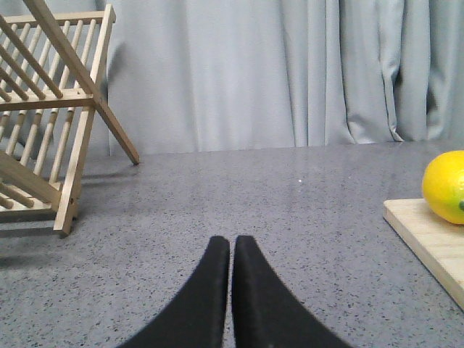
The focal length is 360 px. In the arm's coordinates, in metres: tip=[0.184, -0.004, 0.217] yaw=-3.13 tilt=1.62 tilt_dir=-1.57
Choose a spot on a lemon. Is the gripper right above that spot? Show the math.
Lemon: pixel (447, 185)
Where the gripper would land: below the image
Offset right in the image ~ 0.186 m
Offset up in the image ~ 0.186 m
Image right, in the arm's axes = (cos(yaw), sin(yaw)) = (cos(-3.13), sin(-3.13)) = (-1.000, -0.012)
Image up, in the arm's axes = (-sin(yaw), cos(yaw)) = (0.012, -1.000)
Move = offset right * image right + offset up * image up = 0.186 * (-1.000, -0.012) + 0.186 * (0.012, -1.000) = (-0.184, -0.188) m
Goal = tip + move = (0.184, -0.004) + (-0.184, -0.188) = (0.000, -0.192) m
Distance to move = sqrt((-0.184)**2 + (-0.188)**2) = 0.263 m
Lined up (within 0.02 m)? 0.263 >= 0.02, so no
